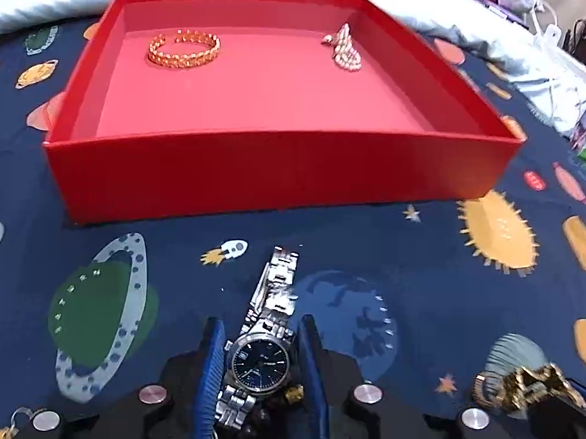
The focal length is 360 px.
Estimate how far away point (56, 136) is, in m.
0.124
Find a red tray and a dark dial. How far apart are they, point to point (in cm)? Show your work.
Red tray: pixel (316, 147), depth ≈ 14.3 cm
Dark dial: pixel (260, 363), depth ≈ 11.6 cm
Gap across the image ≈ 8.2 cm
Depth gap = 14.3 - 11.6 = 2.7 cm
Straight-line distance = √(gap across the image² + depth gap²) = √(8.2² + 2.7²) = 8.6 cm
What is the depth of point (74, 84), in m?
0.146
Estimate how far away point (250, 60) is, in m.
0.268
